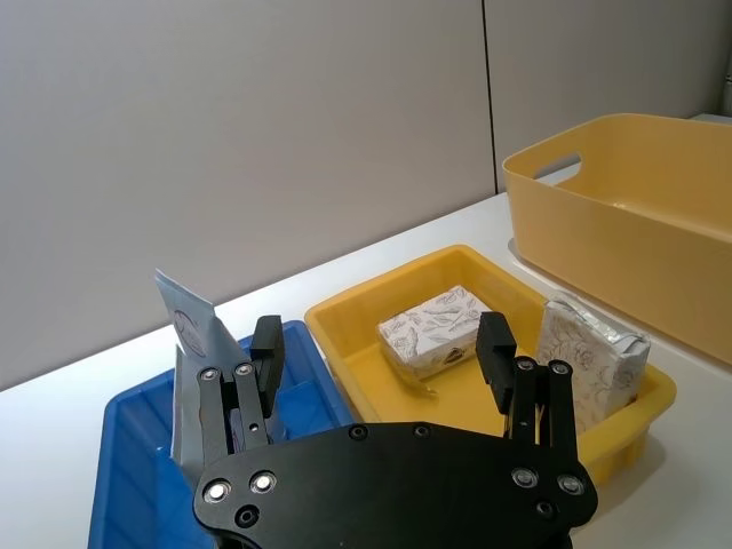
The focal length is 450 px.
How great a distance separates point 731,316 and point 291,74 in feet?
1.424

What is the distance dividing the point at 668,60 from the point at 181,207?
740 millimetres

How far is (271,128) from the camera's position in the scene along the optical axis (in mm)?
481

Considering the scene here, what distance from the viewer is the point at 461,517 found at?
0.320ft

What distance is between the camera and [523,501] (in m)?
0.101

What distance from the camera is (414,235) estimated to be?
630 millimetres

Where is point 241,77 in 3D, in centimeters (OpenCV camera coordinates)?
(-12.2, -19.6, 44.3)

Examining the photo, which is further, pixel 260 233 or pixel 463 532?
pixel 260 233

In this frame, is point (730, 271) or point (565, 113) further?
point (565, 113)

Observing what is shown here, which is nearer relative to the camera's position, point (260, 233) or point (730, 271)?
point (730, 271)

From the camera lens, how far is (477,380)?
381 mm

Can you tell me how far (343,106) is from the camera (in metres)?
0.505

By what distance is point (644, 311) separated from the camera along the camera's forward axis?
36.8 cm

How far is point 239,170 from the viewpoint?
0.490 meters

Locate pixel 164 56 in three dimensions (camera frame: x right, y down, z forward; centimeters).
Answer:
(-18.2, -19.8, 40.4)

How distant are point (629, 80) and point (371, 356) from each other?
1.960 feet

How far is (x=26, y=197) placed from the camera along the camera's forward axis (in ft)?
1.344

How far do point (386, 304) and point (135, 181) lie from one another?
0.910ft

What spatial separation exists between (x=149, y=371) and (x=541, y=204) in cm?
43.7

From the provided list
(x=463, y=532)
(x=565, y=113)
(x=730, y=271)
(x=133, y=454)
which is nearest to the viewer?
(x=463, y=532)

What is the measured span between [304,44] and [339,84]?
0.181 feet

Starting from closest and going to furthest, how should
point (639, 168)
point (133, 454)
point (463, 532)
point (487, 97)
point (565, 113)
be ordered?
1. point (463, 532)
2. point (133, 454)
3. point (639, 168)
4. point (487, 97)
5. point (565, 113)

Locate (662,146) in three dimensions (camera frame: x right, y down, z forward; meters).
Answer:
(0.319, -0.138, 0.477)
